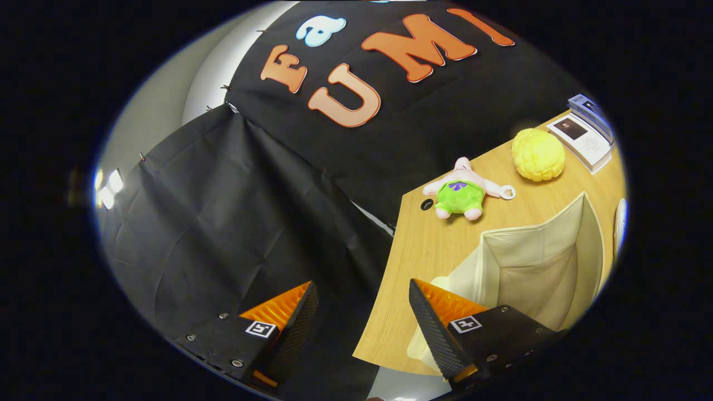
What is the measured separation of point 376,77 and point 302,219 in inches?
30.95

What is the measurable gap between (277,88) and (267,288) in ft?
3.462

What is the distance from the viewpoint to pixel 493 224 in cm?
37.2

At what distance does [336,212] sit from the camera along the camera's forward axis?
0.927 meters

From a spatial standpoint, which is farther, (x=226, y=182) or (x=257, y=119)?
(x=257, y=119)

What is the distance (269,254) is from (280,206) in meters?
0.251

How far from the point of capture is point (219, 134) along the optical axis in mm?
668

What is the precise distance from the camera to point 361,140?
784 millimetres

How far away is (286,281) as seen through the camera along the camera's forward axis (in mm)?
640

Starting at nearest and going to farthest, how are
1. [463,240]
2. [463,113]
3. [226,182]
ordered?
[463,240]
[463,113]
[226,182]

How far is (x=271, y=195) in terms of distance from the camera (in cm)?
74.7

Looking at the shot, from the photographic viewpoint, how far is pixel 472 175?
0.418 meters

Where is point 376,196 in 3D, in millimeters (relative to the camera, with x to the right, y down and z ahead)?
(83, -71, 1022)

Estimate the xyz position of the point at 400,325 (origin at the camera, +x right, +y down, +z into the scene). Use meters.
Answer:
(0.098, 0.341, 0.363)

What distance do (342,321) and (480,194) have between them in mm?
865

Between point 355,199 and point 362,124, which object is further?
point 355,199

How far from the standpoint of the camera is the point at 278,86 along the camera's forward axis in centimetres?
64.4

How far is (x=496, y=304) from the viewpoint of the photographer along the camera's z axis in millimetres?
215

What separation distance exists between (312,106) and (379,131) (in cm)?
35.0

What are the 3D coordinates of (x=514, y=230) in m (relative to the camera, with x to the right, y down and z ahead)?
(0.219, 0.037, 0.190)

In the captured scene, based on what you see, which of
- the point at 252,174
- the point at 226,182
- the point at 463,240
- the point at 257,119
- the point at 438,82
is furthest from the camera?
the point at 257,119

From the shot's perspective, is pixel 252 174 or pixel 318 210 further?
pixel 318 210

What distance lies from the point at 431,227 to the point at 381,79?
0.657m
